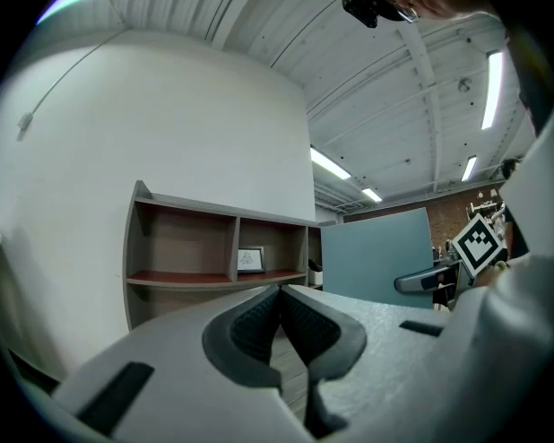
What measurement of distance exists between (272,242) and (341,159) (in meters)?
2.587

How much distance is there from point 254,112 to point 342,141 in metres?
1.887

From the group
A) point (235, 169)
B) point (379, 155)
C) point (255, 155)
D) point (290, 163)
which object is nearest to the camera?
point (235, 169)

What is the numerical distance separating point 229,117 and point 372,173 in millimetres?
3399

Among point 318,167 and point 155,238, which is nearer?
point 155,238

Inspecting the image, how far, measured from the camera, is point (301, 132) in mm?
914

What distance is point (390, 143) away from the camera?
1766mm

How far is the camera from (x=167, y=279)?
297 mm

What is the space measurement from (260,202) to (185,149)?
1.307 ft

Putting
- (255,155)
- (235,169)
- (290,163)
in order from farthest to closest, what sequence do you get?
(290,163), (255,155), (235,169)

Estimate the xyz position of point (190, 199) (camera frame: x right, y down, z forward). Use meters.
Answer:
(-0.309, -0.079, 0.432)

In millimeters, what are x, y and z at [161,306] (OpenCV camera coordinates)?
(-388, 288, 329)

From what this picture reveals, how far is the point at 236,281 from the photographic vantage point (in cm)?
38.0

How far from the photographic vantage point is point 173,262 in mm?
381

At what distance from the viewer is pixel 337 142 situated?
6.463ft

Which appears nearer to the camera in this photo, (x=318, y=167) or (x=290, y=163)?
(x=290, y=163)

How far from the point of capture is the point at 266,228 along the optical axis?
0.614 meters

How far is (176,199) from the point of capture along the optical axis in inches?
15.78

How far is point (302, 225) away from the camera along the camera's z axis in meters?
0.568

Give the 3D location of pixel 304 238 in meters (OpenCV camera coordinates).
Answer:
(0.118, 0.072, 0.575)

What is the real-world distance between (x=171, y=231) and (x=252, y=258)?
12.45 inches

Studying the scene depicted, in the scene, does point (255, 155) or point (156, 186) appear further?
point (255, 155)

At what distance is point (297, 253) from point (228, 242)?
30.6 centimetres
